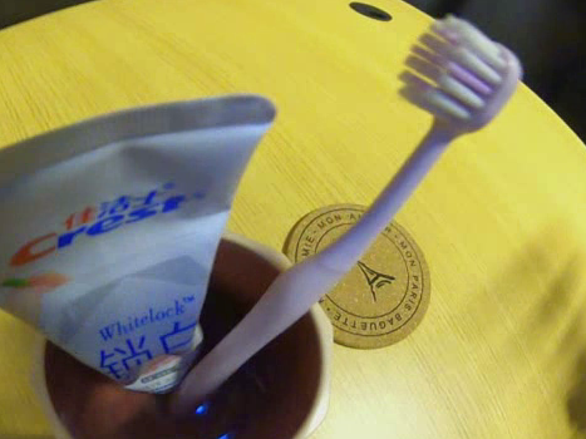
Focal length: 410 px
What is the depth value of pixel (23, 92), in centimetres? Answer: Maybe 24 centimetres.
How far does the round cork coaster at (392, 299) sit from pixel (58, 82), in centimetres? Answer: About 29 centimetres, straight-line.
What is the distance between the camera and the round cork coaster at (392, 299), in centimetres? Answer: That's 23 centimetres.
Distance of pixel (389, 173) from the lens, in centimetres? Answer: 28 centimetres.
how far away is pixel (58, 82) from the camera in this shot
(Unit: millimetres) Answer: Somewhere near 253 millimetres.
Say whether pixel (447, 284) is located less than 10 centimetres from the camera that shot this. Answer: no
